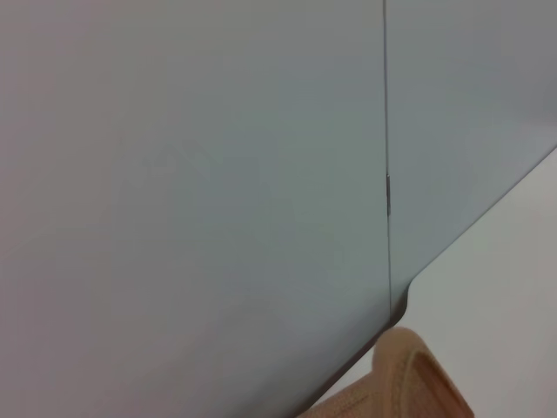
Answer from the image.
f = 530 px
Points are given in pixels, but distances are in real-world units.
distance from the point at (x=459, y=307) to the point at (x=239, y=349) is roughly twenty-five centimetres
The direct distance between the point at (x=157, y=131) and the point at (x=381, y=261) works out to thirty centimetres.
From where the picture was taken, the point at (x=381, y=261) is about fifty-three centimetres away.
